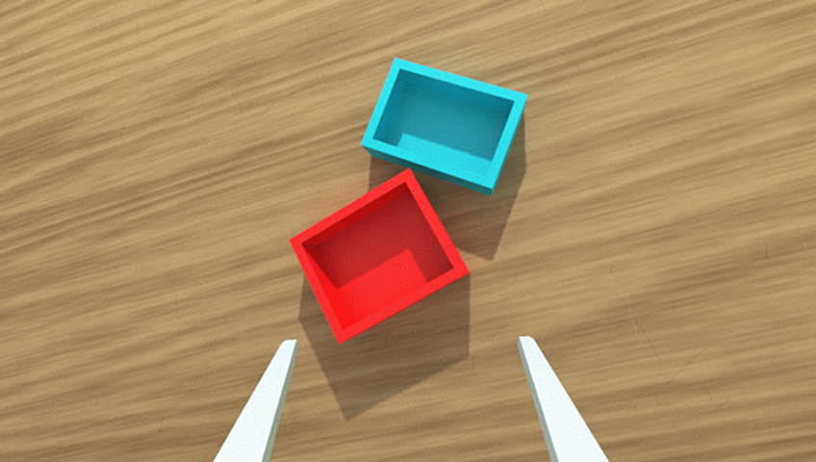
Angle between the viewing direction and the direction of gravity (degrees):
13
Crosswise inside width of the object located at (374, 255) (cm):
6.6
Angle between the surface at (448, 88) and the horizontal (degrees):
90
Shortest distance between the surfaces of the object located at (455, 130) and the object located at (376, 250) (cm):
0.6
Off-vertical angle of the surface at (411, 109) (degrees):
90
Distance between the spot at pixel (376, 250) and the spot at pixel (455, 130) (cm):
10.6
